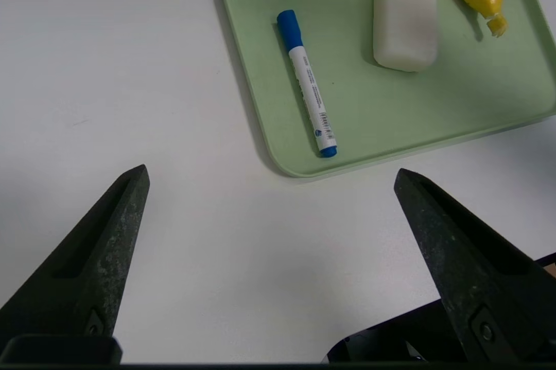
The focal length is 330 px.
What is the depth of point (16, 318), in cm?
6.5
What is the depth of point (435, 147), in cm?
34.0
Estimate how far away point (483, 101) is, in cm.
36.2
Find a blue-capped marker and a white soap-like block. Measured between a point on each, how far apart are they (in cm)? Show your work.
Blue-capped marker: pixel (308, 85), depth: about 30.4 cm
White soap-like block: pixel (404, 34), depth: about 32.1 cm
Gap across the image: about 11.3 cm
Depth gap = 32.1 - 30.4 = 1.7 cm
Straight-line distance = sqrt(gap across the image^2 + depth gap^2) = sqrt(11.3^2 + 1.7^2) = 11.4 cm
